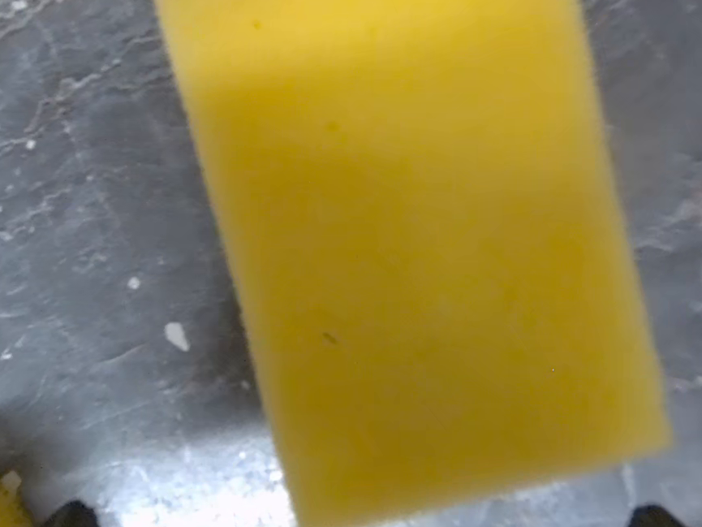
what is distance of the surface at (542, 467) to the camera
about 3.9 inches

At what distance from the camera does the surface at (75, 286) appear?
about 5.0 inches

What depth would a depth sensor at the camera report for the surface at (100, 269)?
about 5.0 inches

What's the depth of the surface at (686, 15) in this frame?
about 4.6 inches

